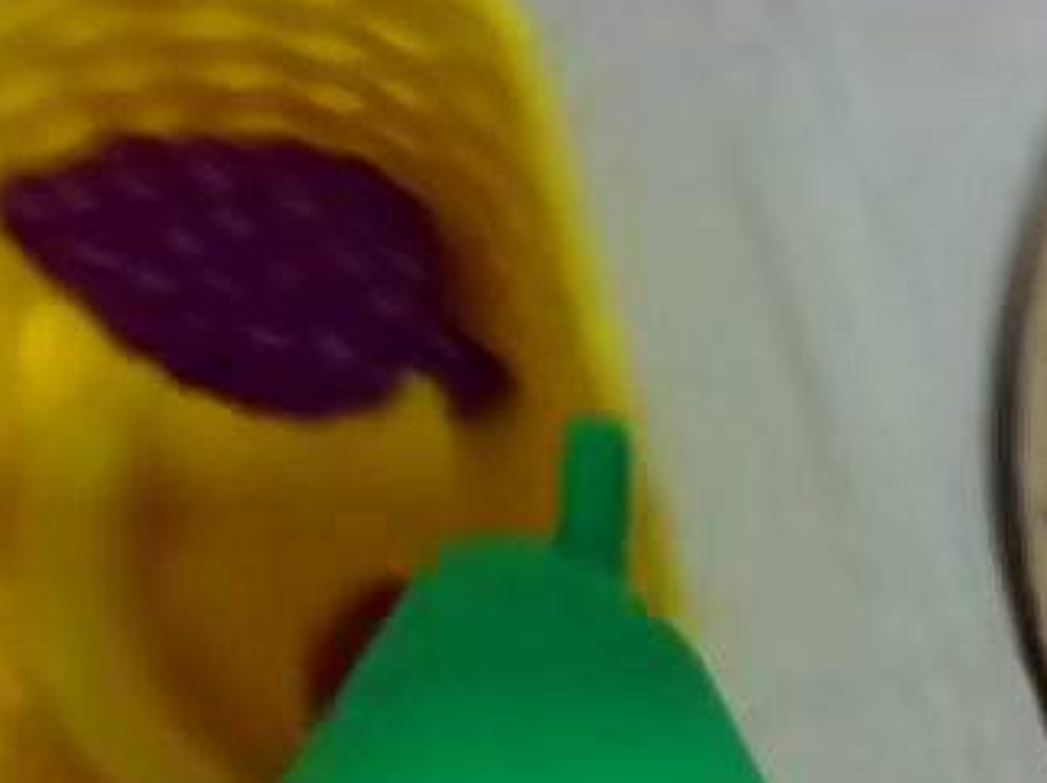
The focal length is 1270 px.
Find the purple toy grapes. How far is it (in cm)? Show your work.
Pixel: (251, 274)
Opposite edges: (251, 141), (251, 410)
Size in the image = 410 - 141 = 269 px
Actual size ≈ 7.0 cm
Distance from the camera = focal length · actual size / size in the image = 1270 · 7.0 / 269 = 33.0 cm
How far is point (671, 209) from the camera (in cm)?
33.3
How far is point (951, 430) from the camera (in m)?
0.32
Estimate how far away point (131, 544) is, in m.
0.34
